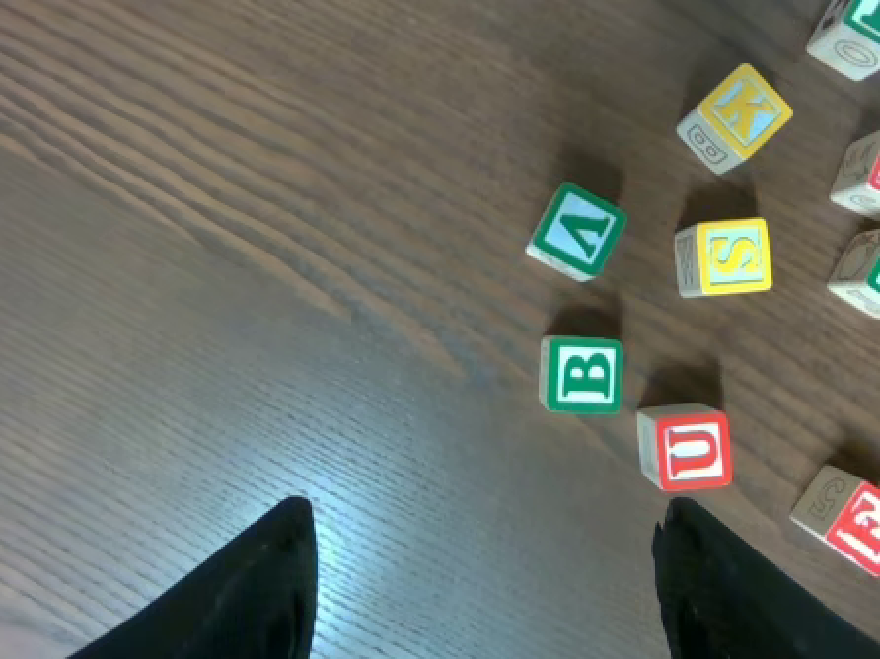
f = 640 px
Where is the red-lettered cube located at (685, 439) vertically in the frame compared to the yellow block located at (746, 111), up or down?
down

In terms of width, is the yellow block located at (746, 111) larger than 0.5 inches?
yep

